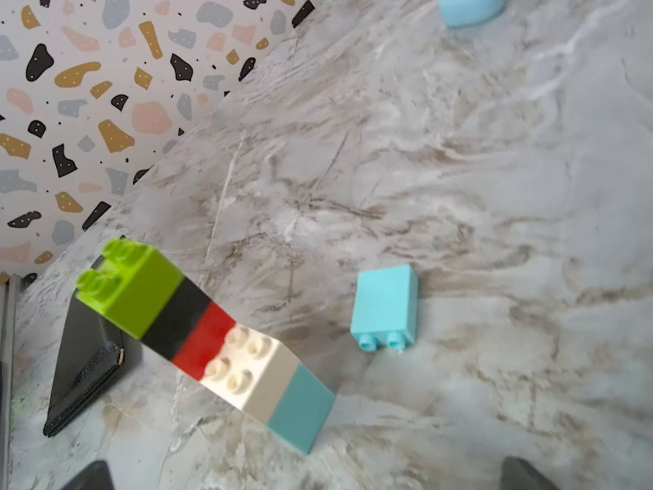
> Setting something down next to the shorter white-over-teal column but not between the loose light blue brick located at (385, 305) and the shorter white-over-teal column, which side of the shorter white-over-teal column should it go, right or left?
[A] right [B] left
[B] left
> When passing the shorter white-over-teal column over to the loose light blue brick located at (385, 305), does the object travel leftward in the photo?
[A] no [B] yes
[A] no
